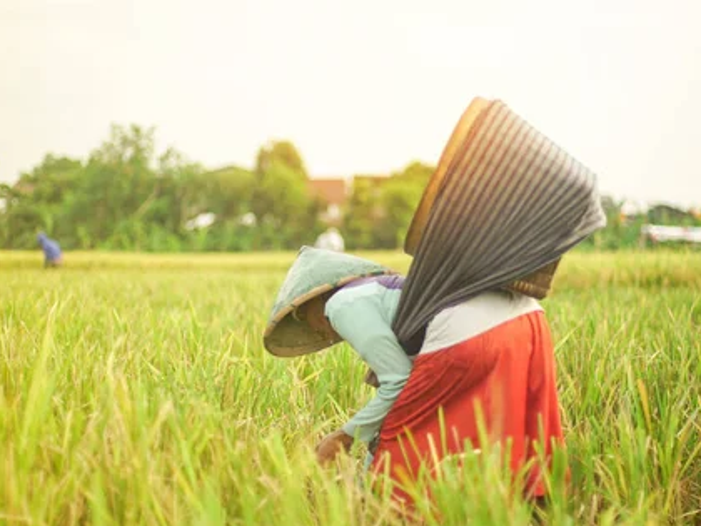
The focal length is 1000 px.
**Question:** Where along the depth axis is the farmer bending in field at column 476, row 303, counting from the camera?
**Answer:** 298 cm.

